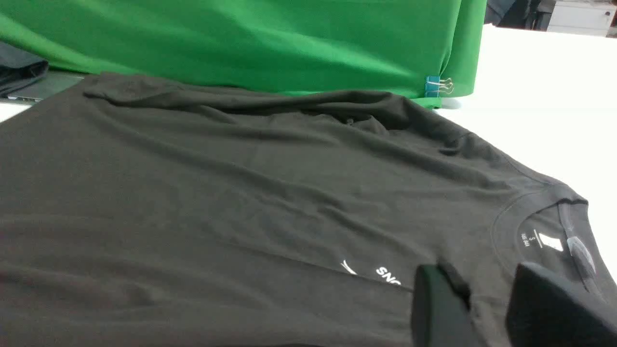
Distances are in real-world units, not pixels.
For the log: distance between pixel (469,17) and pixel (578,19)? Tell me briefly.
They're about 2.834 metres apart.
Give me the depth of pixel (334,209). Tell me briefly.
0.432 metres or so.
Which is at a greater distance from the camera, pixel (578,19) or pixel (224,88)? Tell me briefly.
Pixel (578,19) is farther.
Find the distance between pixel (334,209) and pixel (80,100). Tell me briefly.
The distance is about 0.415 metres.
Quick one: depth of pixel (469,17)? Tell me briefly.
Around 0.618 metres.
Can you tell how far pixel (594,131) is from the camera? Tell me briefly.
About 0.642 metres from the camera.
